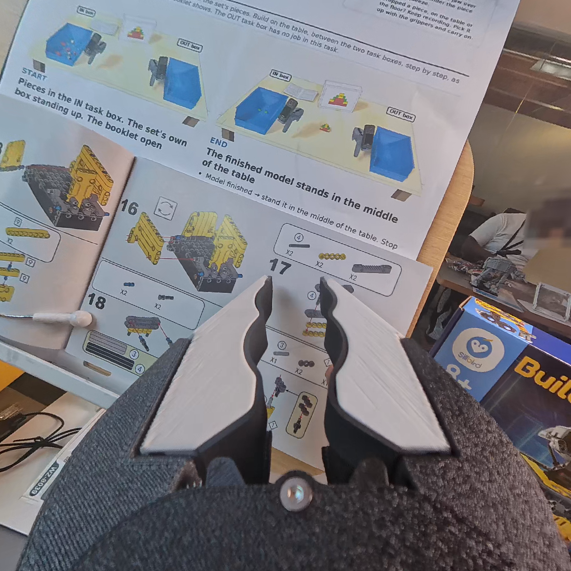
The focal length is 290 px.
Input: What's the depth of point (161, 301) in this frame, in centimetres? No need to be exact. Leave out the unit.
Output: 17
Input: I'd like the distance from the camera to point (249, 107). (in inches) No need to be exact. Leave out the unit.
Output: 7
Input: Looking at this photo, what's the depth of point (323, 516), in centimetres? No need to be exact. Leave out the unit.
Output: 5
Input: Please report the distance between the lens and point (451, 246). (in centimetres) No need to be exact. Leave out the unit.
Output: 204
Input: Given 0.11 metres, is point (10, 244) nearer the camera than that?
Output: no
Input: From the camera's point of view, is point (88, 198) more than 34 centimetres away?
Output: no
